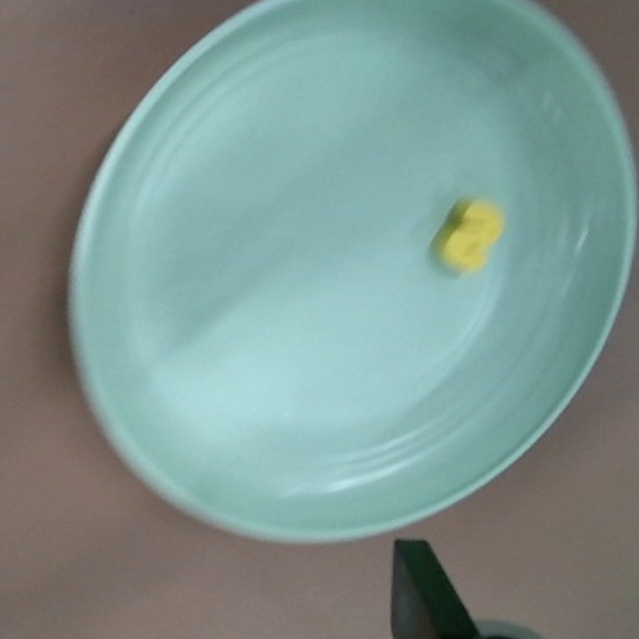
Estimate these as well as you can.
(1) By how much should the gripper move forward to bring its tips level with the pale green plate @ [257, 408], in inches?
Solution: 3.8
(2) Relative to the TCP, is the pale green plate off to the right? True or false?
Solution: True.
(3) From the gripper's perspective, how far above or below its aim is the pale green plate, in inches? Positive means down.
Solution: -0.4
